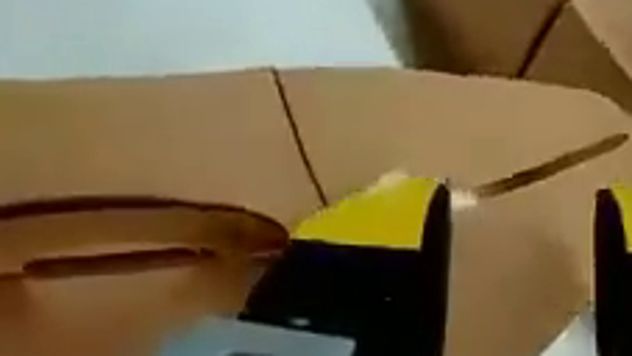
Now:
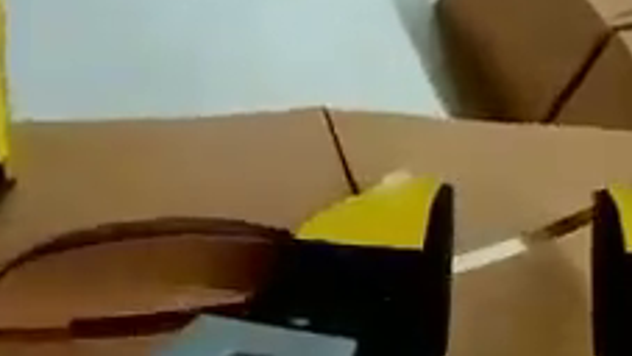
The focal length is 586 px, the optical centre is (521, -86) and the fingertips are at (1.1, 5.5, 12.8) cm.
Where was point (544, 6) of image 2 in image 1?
out of view
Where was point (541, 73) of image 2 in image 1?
[501, 46]
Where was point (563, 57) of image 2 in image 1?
[521, 27]
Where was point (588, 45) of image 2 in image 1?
[543, 14]
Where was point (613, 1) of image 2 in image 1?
out of view
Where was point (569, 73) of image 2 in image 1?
[526, 43]
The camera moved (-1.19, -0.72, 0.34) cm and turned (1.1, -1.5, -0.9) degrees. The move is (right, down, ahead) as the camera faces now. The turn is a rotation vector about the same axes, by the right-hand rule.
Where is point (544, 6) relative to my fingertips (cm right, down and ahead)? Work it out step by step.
Same point in image 1: out of view, so can't triangulate
Depth ~ 23.4 cm
Right of the camera = (x - centre x) * depth / focal length = (544 - 521) * 23.4 / 586 = 0.9 cm
Down from the camera = (y - centre y) * depth / focal length = (6 - (-86)) * 23.4 / 586 = 3.7 cm
From the fingertips = (right, down, depth) - fingertips = (0.9, 3.7, 23.4) - (1.1, 5.5, 12.8) = (-0.2, -1.8, 10.6) cm
Between the fingers? no
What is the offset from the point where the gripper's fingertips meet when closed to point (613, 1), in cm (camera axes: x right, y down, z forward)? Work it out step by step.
Same point in image 1: out of view, so can't triangulate
Depth ~ 21.9 cm
Right of the camera = (x - centre x) * depth / focal length = (613 - 521) * 21.9 / 586 = 3.4 cm
Down from the camera = (y - centre y) * depth / focal length = (1 - (-86)) * 21.9 / 586 = 3.3 cm
From the fingertips = (right, down, depth) - fingertips = (3.4, 3.3, 21.9) - (1.1, 5.5, 12.8) = (2.3, -2.2, 9.1) cm
Between the fingers? no
